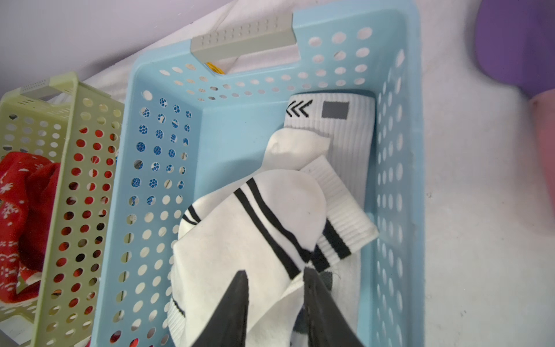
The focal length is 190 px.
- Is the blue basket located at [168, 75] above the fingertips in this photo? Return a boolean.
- True.
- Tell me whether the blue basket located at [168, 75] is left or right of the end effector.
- Pretty sure it's left.
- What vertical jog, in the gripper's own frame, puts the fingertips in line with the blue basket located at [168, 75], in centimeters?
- Target offset 8.0 cm up.
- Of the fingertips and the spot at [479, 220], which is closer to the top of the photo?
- The spot at [479, 220] is nearer the top of the photo than the fingertips.
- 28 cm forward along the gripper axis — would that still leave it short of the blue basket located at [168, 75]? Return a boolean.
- false
